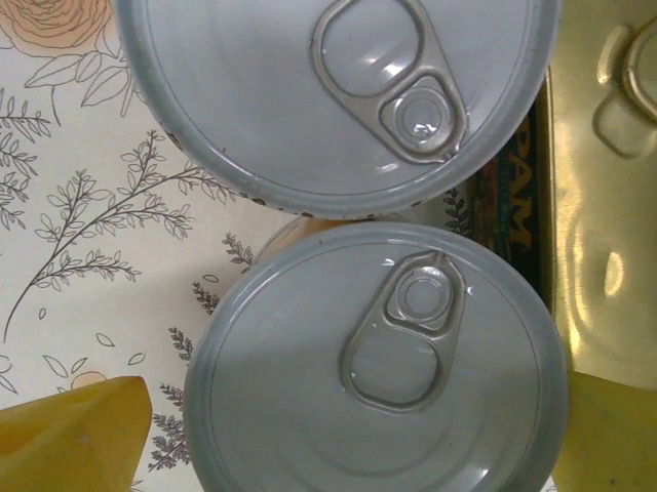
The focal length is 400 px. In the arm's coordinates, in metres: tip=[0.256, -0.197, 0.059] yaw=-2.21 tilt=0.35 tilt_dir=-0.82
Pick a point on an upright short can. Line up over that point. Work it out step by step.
Upright short can: pixel (380, 359)
Where the gripper would land: (339, 392)
Gap right in the image ≈ 0.007 m
Gap up in the image ≈ 0.014 m
Image right, in the arm's axes = (cos(yaw), sin(yaw)) = (cos(-2.21), sin(-2.21)) = (-0.597, -0.803)
Image up, in the arm's axes = (-sin(yaw), cos(yaw)) = (0.803, -0.597)
Move = gap right * image right + gap up * image up = 0.007 * (-0.597, -0.803) + 0.014 * (0.803, -0.597) = (0.007, -0.014) m
New position = tip + move = (0.256, -0.197) + (0.007, -0.014) = (0.263, -0.211) m
Distance to move = sqrt(0.007^2 + (-0.014)^2) = 0.016 m
Lined up before the move (within 0.02 m)? 0.016 < 0.02, so yes
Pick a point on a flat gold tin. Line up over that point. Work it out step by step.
Flat gold tin: pixel (606, 205)
Where the gripper would land: (339, 392)
Gap right in the image ≈ 0.058 m
Gap up in the image ≈ 0.043 m
Image right, in the arm's axes = (cos(yaw), sin(yaw)) = (cos(-2.21), sin(-2.21)) = (-0.597, -0.803)
Image up, in the arm's axes = (-sin(yaw), cos(yaw)) = (0.803, -0.597)
Move = gap right * image right + gap up * image up = 0.058 * (-0.597, -0.803) + 0.043 * (0.803, -0.597) = (0.000, -0.072) m
New position = tip + move = (0.256, -0.197) + (0.000, -0.072) = (0.256, -0.269) m
Distance to move = sqrt(0.000^2 + (-0.072)^2) = 0.072 m
Lined up before the move (within 0.02 m)? 0.072 >= 0.02, so no
